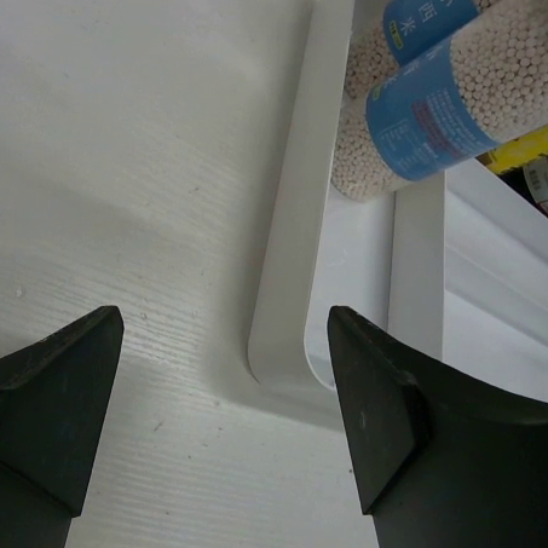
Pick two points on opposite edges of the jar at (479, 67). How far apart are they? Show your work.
Real span ~ 5.5 cm
Edge pixels: (462, 28), (510, 139)
Span in pixels = sqrt((510 - 462)**2 + (139 - 28)**2) = 121 px
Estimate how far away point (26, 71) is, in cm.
19.8
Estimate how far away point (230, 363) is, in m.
0.218
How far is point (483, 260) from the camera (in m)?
0.357
